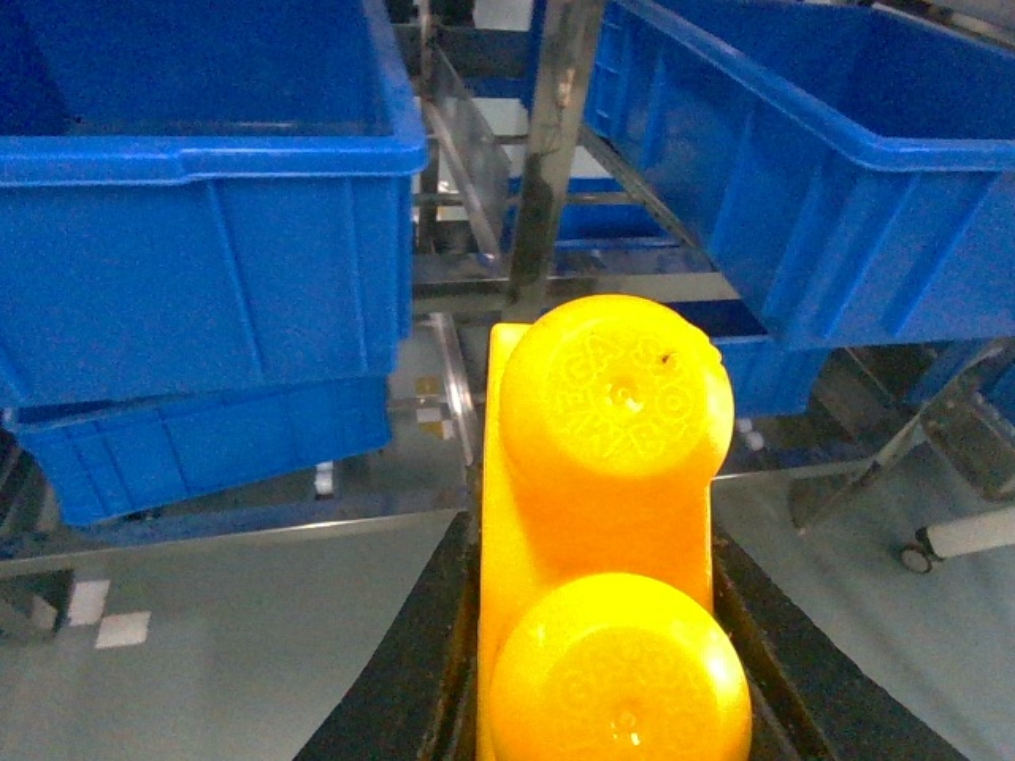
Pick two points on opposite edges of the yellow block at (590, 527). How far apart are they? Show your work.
Physical size: about 2.7 cm
Opposite edges: (482, 527), (709, 527)
Size in the image = 709 - 482 = 227 px
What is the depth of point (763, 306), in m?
0.521
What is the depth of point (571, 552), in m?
0.077
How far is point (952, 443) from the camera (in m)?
1.049
